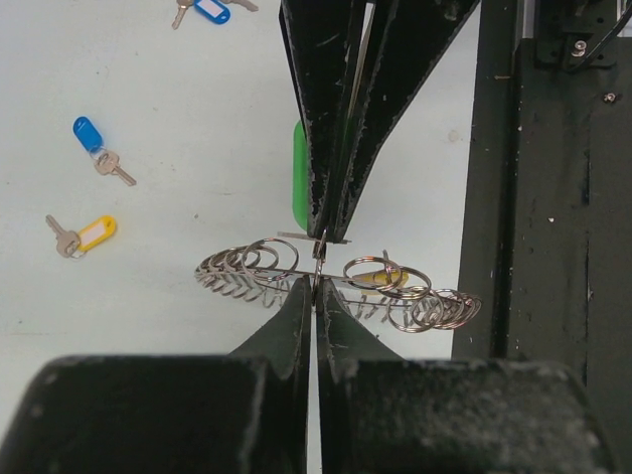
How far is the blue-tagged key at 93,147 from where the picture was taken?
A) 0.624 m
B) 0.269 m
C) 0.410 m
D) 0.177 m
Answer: C
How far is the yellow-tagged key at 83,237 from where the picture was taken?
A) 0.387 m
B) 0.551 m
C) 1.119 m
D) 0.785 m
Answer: A
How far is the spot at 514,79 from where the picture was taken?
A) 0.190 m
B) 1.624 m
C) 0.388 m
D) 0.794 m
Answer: C
